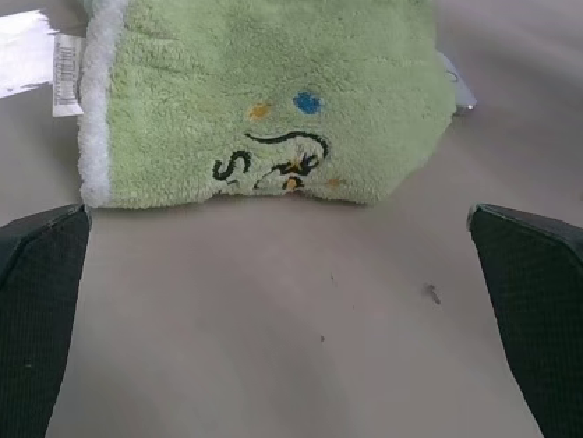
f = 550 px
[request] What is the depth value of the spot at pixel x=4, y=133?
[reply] 19.4 cm
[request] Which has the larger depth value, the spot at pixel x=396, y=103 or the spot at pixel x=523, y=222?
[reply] the spot at pixel x=396, y=103
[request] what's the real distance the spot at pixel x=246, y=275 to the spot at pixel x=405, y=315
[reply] 5.5 cm
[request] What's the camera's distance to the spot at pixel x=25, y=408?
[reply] 7.0 cm
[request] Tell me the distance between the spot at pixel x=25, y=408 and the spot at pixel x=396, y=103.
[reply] 18.1 cm
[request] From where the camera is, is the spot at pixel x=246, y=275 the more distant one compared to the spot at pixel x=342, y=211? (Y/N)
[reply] N
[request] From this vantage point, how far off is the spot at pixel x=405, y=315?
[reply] 19.2 cm
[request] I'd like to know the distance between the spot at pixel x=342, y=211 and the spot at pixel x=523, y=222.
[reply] 13.0 cm
